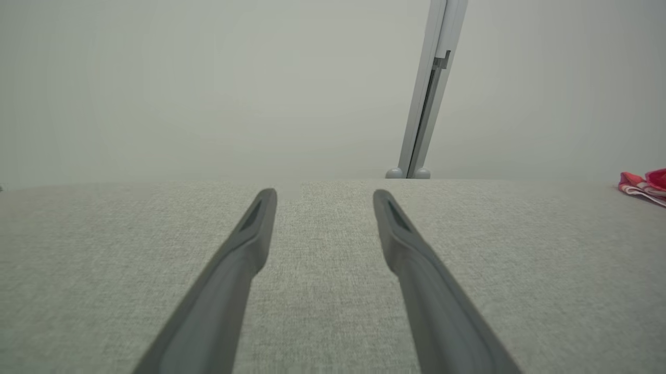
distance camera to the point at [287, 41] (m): 0.47
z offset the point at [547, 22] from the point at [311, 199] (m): 0.22
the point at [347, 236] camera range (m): 0.20
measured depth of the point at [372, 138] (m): 0.58
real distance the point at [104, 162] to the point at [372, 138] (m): 0.61
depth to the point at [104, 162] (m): 0.56
